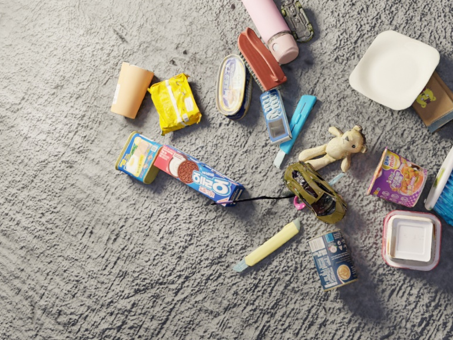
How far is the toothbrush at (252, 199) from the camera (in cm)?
118.2
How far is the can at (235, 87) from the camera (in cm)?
125.7
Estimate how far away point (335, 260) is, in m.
1.08
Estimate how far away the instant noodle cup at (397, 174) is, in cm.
111.0
